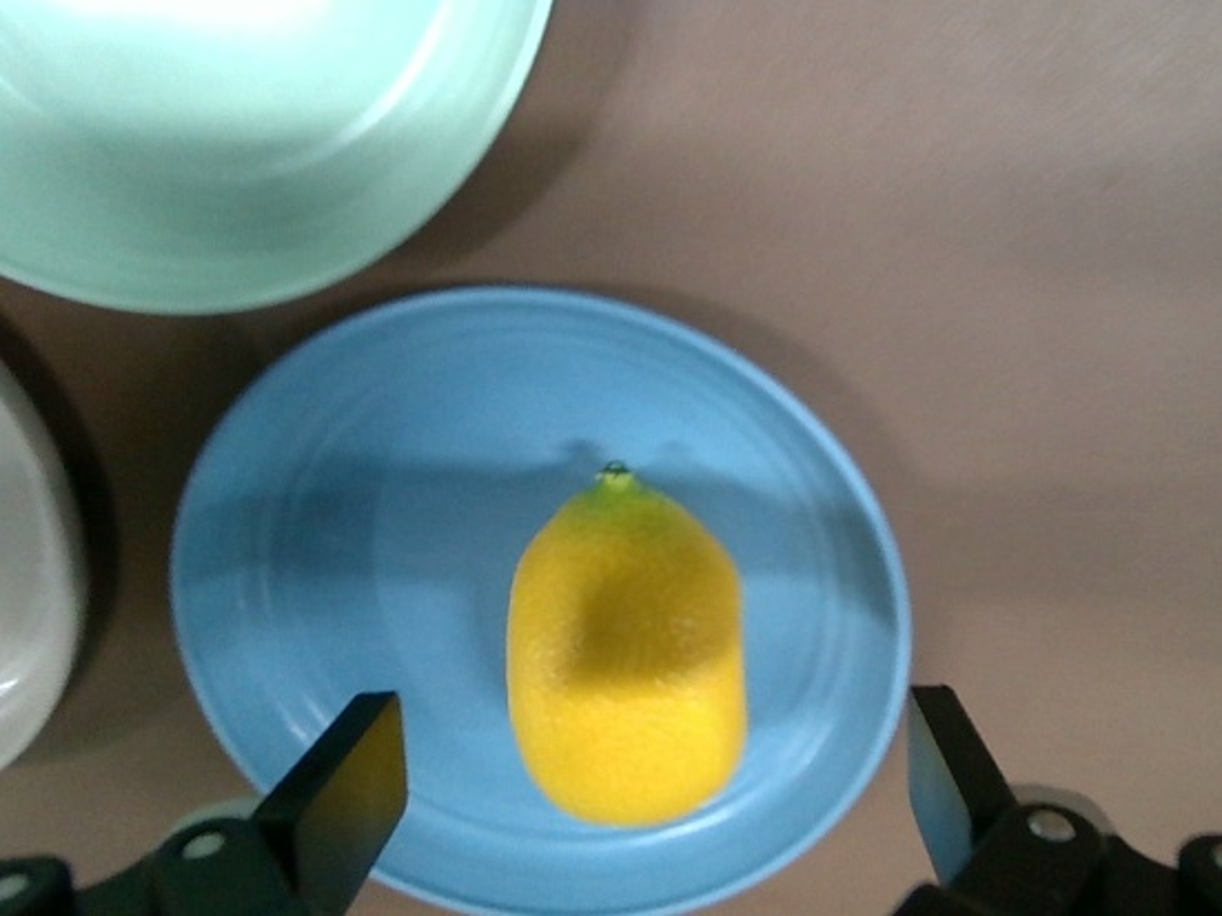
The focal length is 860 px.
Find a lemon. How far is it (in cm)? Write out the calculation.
Pixel: (628, 706)
Endpoints: (627, 469), (627, 826)
Apparent span = 826 - 469 = 357 px
Real span ≈ 8.1 cm
Depth = focal length · real span / apparent span = 860 · 8.1 / 357 = 19.5 cm
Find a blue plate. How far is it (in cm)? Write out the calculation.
Pixel: (367, 500)
Endpoints: (174, 601), (905, 601)
Apparent span = 905 - 174 = 731 px
Real span ≈ 18.7 cm
Depth = focal length · real span / apparent span = 860 · 18.7 / 731 = 22.0 cm
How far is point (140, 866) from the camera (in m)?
0.101
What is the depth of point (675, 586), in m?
0.186
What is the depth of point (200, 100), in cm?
20.0
